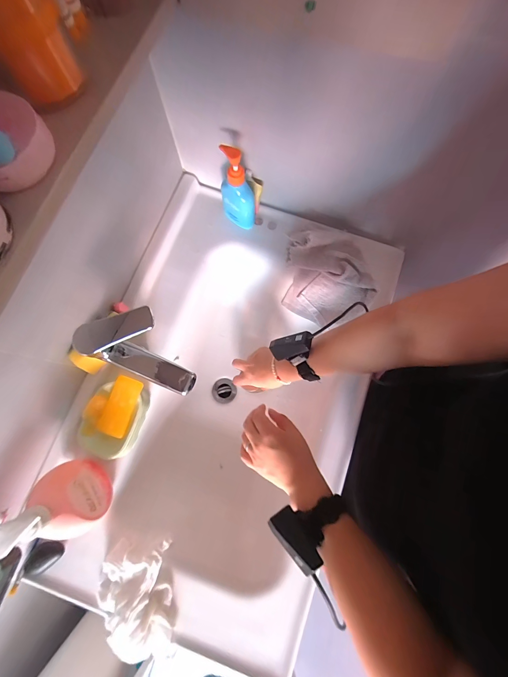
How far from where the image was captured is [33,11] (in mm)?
203

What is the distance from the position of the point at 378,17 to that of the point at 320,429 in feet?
2.160

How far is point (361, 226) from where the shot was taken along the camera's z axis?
60.7cm

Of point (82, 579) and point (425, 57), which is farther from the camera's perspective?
point (82, 579)

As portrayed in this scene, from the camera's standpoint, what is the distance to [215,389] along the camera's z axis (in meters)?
0.695

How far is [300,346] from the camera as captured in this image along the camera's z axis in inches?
17.89

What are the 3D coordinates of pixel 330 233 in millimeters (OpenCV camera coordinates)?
(157, -214, 589)

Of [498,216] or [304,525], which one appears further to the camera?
[498,216]

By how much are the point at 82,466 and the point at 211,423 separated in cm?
27.1

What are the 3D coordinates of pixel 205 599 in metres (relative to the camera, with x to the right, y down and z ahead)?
(-0.080, 0.431, 0.475)

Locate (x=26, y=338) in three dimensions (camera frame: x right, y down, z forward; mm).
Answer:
(-323, 0, 408)

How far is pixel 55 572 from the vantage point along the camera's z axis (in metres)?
0.480

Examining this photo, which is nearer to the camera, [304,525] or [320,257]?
[304,525]

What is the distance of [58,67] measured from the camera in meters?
0.235

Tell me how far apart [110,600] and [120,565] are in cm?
4.7

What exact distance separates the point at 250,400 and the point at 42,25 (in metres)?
0.634

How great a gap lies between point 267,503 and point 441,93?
2.372 ft

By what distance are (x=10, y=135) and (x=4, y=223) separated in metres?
0.062

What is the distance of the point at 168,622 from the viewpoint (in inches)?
18.00

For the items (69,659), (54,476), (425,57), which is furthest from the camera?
(69,659)

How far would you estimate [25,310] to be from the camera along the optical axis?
0.403 meters

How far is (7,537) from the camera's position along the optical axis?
12.01 inches

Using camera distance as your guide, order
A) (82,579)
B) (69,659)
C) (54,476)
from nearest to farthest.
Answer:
(54,476) → (82,579) → (69,659)
